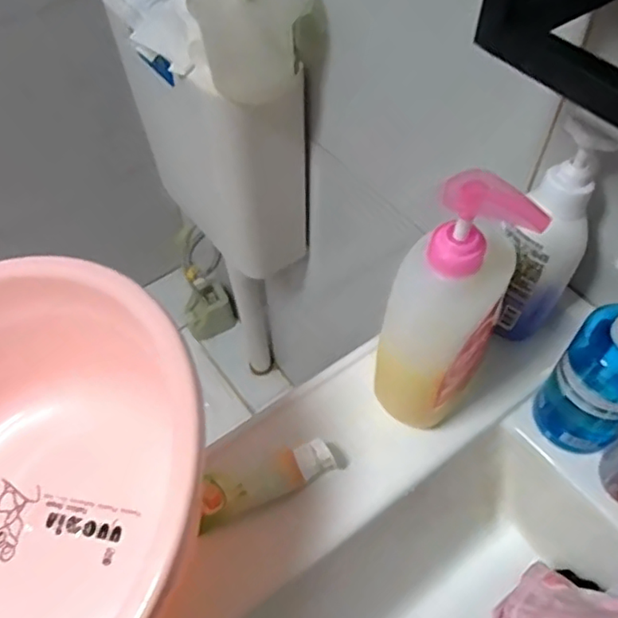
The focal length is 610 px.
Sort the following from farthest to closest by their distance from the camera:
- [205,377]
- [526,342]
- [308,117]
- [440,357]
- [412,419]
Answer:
[205,377], [308,117], [526,342], [412,419], [440,357]

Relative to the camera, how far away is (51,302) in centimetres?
47.4

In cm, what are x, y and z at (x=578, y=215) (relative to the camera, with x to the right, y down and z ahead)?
(20.6, -7.2, 47.0)

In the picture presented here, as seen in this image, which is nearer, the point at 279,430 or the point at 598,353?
the point at 598,353

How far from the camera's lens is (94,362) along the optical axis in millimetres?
502

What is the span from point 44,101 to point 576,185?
4.096ft

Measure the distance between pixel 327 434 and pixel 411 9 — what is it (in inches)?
21.15

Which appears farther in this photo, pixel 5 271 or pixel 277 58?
pixel 277 58

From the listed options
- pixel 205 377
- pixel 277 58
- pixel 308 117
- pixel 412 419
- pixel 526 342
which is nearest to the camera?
pixel 412 419

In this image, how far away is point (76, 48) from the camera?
4.132 ft

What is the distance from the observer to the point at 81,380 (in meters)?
0.509

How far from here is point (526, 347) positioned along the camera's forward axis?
1.849ft

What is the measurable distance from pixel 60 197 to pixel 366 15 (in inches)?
42.64

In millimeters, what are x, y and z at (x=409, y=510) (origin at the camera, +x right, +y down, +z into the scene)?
(92, 184, 561)

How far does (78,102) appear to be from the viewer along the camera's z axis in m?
1.378

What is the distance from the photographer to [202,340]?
161.9 centimetres

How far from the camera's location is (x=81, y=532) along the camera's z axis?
1.514ft

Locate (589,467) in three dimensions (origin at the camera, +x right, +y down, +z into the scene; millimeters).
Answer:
(247, 139, 539)

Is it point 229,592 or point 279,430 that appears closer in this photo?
point 229,592

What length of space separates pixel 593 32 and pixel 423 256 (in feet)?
0.697

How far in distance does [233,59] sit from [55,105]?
2.768 ft

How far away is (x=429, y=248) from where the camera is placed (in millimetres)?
392

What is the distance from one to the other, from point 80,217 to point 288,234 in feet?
2.789
